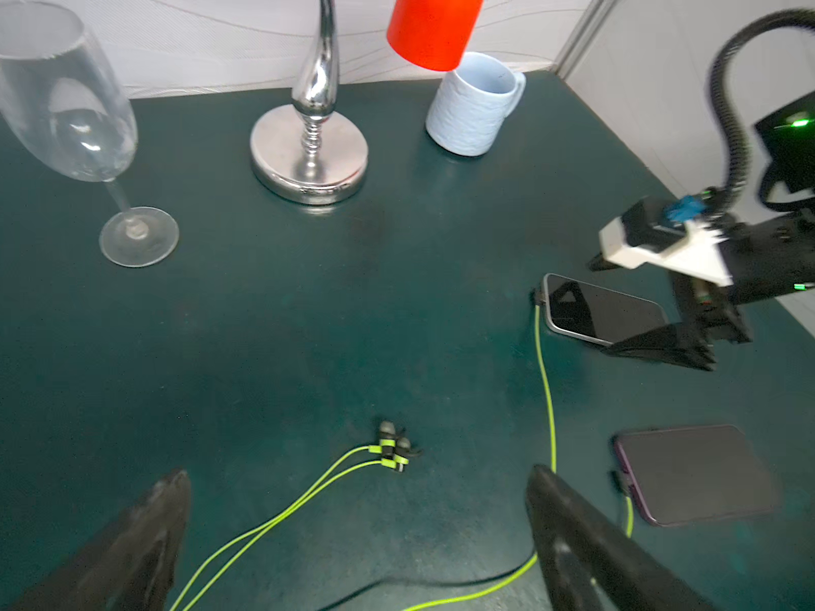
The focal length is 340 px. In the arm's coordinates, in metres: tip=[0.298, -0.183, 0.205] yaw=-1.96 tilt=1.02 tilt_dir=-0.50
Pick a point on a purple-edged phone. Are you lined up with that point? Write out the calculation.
Purple-edged phone: at (693, 472)
Where the gripper would land, going straight down: (309, 507)
Offset right in the picture ≈ 0.357 m
Offset up in the picture ≈ 0.028 m
Picture right, in the arm's axes = (cos(yaw), sin(yaw)) = (cos(-1.96), sin(-1.96)) = (-0.379, -0.925)
Picture up, in the arm's axes = (-sin(yaw), cos(yaw)) = (0.925, -0.379)
Move = offset right × picture right + offset up × picture up = 0.357 × (-0.379, -0.925) + 0.028 × (0.925, -0.379) = (-0.109, -0.341) m
New position = tip + move = (0.298, -0.183) + (-0.109, -0.341) = (0.189, -0.524) m
Distance to move = √((-0.109)² + (-0.341)²) = 0.358 m
Lined up (within 0.02 m)? 0.358 ≥ 0.02, so no
